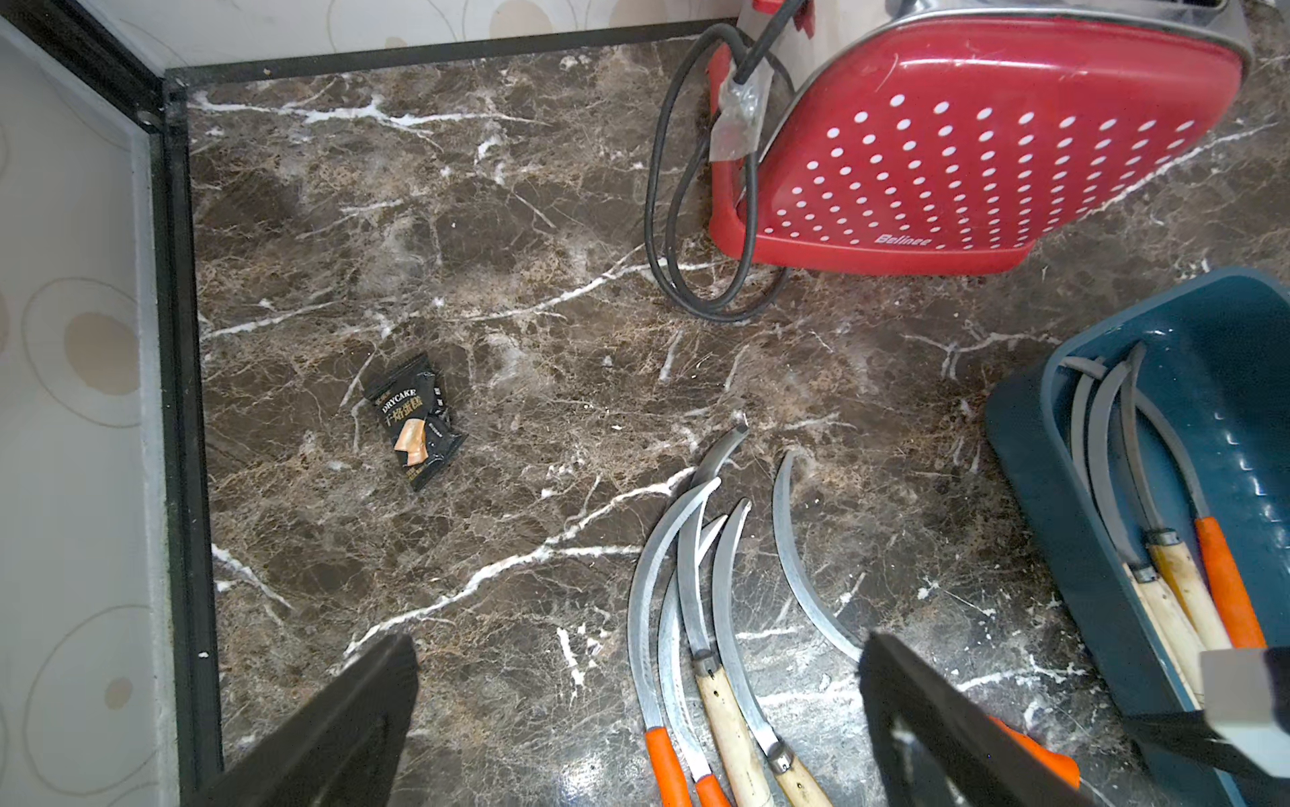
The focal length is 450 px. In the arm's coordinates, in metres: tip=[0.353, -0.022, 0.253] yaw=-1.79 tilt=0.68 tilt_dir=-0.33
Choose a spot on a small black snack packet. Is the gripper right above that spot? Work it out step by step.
Small black snack packet: pixel (415, 430)
Going straight down, the gripper lands at: (610, 548)
Error right in the image ≈ -0.137 m
Error up in the image ≈ 0.077 m
Image right, in the arm's axes = (cos(yaw), sin(yaw)) = (cos(-1.79), sin(-1.79)) = (-0.217, -0.976)
Image up, in the arm's axes = (-sin(yaw), cos(yaw)) = (0.976, -0.217)
Move = error right · image right + error up · image up = -0.137 · (-0.217, -0.976) + 0.077 · (0.976, -0.217) = (0.105, 0.117) m
Target = tip + move = (0.353, -0.022) + (0.105, 0.117) = (0.458, 0.095) m
Distance to move = √(0.105² + 0.117²) = 0.157 m
Lined up (within 0.02 m)? 0.157 ≥ 0.02, so no
